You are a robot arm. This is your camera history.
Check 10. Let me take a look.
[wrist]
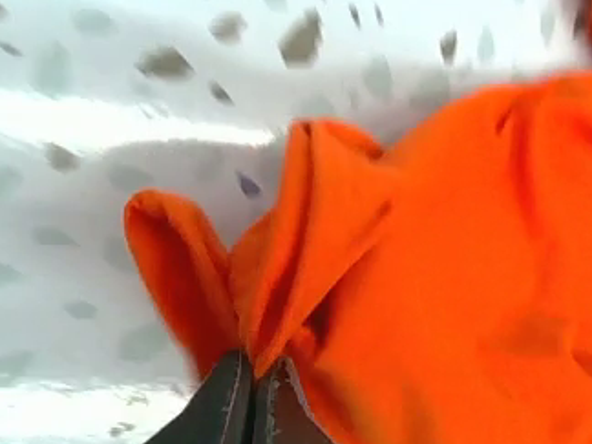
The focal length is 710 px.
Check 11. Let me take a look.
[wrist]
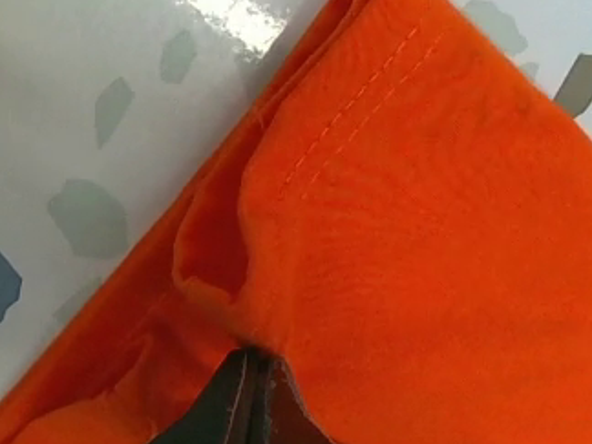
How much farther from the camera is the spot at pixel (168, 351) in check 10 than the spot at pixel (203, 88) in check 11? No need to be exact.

5 inches.

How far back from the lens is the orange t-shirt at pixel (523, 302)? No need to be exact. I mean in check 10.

12 inches.

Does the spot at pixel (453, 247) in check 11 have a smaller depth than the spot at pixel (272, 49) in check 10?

Yes.

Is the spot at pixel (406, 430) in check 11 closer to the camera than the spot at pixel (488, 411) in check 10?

Yes.

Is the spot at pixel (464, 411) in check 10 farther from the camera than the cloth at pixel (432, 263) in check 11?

Yes.

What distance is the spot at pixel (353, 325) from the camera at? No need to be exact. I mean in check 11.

7 inches.

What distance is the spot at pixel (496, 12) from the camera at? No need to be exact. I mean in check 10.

13 inches.

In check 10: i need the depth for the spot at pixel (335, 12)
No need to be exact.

12 inches.

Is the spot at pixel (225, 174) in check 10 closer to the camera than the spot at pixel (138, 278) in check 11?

No.

